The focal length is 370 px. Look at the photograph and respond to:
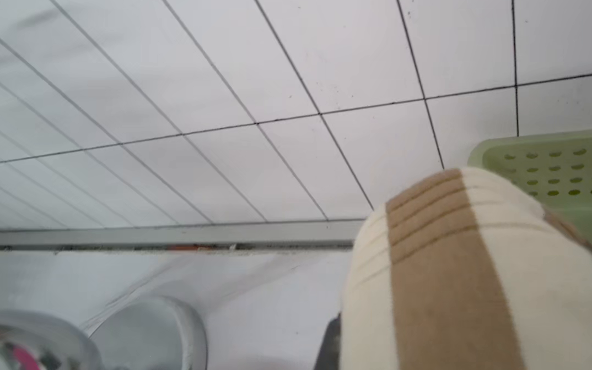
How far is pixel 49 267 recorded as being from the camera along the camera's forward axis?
0.566m

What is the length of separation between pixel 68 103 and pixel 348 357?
35.4 centimetres

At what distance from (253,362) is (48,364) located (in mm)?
148

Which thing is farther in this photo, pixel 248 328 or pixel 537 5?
pixel 248 328

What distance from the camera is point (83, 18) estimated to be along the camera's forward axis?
26.2 centimetres

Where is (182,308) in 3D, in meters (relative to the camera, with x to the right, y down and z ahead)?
(-0.106, 0.108, 0.403)

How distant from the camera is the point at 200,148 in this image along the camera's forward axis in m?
0.362

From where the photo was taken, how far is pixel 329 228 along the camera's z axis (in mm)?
405

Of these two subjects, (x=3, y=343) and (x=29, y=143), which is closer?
(x=3, y=343)

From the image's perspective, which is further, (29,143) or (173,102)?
(29,143)

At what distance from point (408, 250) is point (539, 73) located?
0.176 m

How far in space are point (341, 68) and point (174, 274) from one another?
313 mm

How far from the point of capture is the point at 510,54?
0.193 m

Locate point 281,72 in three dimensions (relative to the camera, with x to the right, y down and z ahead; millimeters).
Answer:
(-9, -74, 254)

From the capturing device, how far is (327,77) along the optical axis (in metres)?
0.247

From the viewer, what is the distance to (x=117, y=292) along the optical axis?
1.573ft

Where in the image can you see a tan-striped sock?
[442, 314]

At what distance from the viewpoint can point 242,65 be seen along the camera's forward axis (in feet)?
0.849
